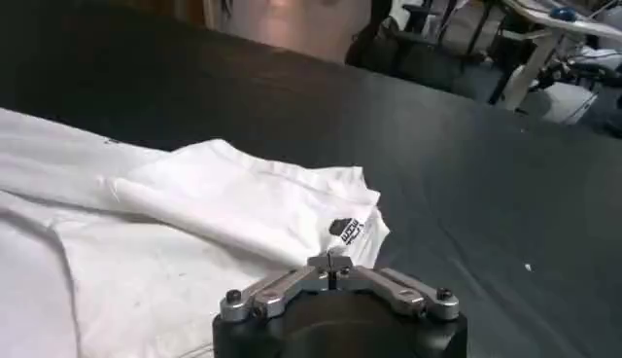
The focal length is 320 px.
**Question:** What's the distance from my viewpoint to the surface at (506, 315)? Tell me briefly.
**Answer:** In camera coordinates, the surface at (506, 315) has a depth of 24.7 centimeters.

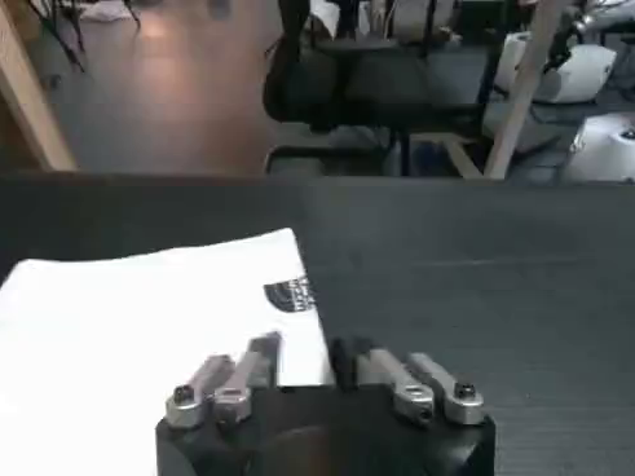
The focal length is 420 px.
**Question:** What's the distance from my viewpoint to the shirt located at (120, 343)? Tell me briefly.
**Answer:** In camera coordinates, the shirt located at (120, 343) has a depth of 21.2 centimeters.

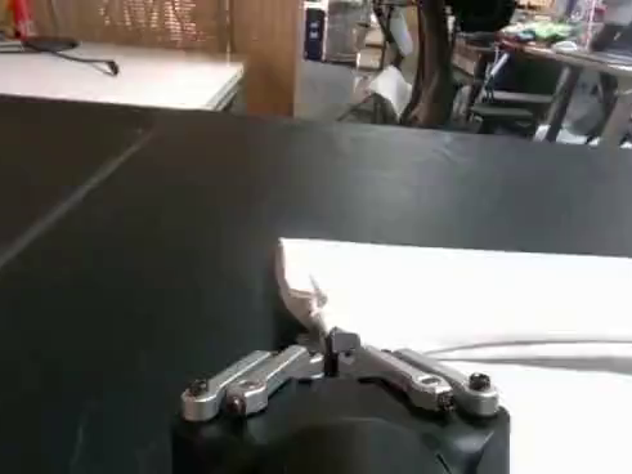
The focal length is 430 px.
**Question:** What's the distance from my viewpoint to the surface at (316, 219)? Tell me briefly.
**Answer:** In camera coordinates, the surface at (316, 219) has a depth of 36.2 centimeters.

